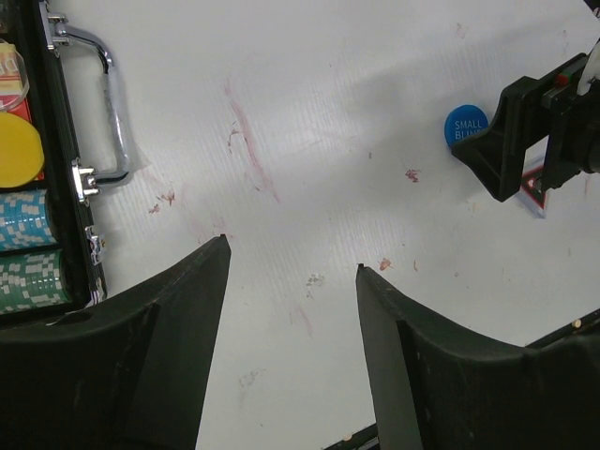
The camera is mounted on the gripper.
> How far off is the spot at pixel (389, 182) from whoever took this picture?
It's 35.7 cm away.
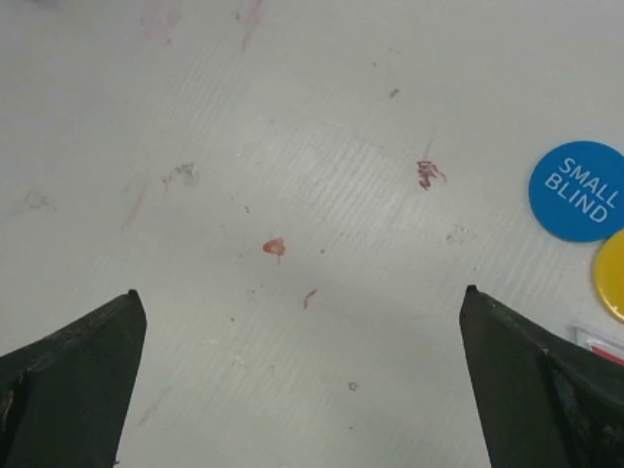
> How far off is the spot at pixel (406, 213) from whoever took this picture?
It's 29.8 cm away.
